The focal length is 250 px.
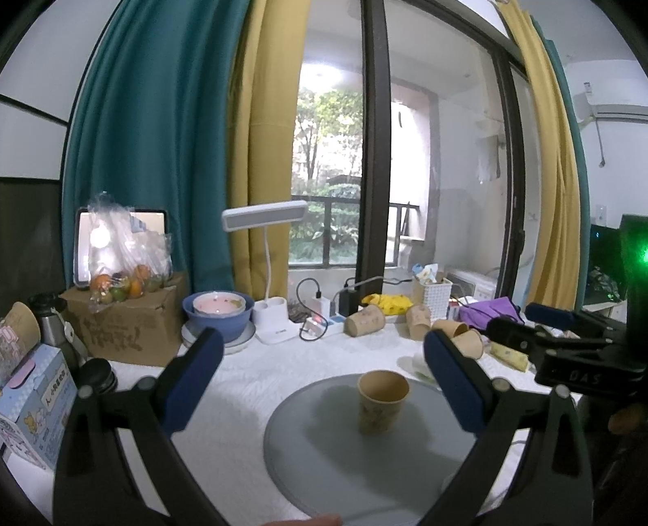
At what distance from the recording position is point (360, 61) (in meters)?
0.65

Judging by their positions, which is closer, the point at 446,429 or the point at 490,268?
the point at 446,429

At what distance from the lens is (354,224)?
78.6cm

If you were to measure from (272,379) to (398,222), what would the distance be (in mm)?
626

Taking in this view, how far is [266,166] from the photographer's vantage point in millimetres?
504

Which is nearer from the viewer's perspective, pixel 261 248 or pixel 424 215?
pixel 261 248

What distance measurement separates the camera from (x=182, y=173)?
508mm

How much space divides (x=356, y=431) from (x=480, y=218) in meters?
1.03

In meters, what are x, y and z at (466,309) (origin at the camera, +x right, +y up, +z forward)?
(0.419, -0.138, 0.641)

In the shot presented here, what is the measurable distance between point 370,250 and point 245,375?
0.50m

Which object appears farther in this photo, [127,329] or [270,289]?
[270,289]

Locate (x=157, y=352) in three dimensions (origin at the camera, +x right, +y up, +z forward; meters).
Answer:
(-0.310, -0.169, 0.369)

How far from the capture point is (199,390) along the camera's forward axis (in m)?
0.08

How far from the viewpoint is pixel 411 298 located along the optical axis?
0.73 metres

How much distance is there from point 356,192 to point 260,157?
0.36 metres

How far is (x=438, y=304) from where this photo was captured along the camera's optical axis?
2.167 feet

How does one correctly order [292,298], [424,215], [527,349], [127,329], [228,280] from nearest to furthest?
[527,349] < [127,329] < [228,280] < [292,298] < [424,215]

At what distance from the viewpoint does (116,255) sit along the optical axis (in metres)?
0.39

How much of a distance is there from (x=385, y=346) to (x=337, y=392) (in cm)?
20.6

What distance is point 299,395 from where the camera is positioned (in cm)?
37.6

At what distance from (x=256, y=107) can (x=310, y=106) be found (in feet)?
0.85

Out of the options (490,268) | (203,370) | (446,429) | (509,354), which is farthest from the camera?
(490,268)

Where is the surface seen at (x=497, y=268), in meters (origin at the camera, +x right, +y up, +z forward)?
(0.922, -0.033, 1.098)
